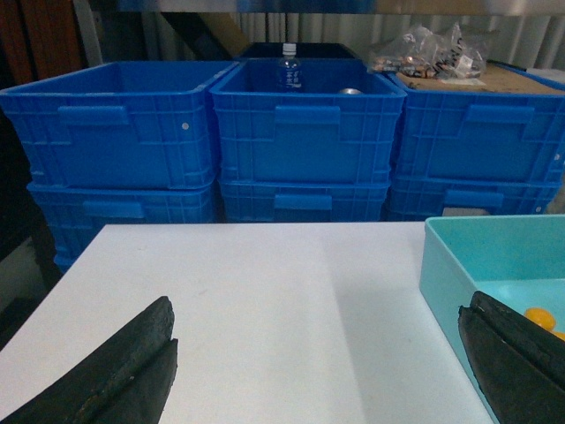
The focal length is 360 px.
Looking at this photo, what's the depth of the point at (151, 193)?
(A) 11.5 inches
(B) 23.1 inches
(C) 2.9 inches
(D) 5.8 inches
B
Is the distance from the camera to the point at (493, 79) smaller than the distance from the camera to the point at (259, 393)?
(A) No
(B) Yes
A
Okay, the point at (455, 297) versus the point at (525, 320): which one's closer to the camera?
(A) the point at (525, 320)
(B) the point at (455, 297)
A
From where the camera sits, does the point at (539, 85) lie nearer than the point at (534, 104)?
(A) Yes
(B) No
B
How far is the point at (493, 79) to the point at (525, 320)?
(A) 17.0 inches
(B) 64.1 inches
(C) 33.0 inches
C
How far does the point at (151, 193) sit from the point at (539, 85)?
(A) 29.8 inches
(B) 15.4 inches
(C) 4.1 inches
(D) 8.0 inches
A
